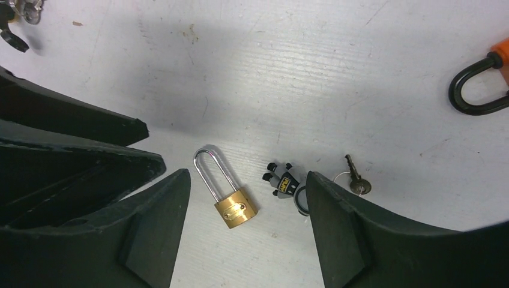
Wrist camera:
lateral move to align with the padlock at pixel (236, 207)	1 centimetre to the left.
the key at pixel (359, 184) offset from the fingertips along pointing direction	2 centimetres.
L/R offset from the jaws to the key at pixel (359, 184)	8 centimetres to the right.
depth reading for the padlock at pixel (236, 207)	22 centimetres.
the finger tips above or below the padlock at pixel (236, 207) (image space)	Above.
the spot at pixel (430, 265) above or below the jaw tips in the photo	Below.
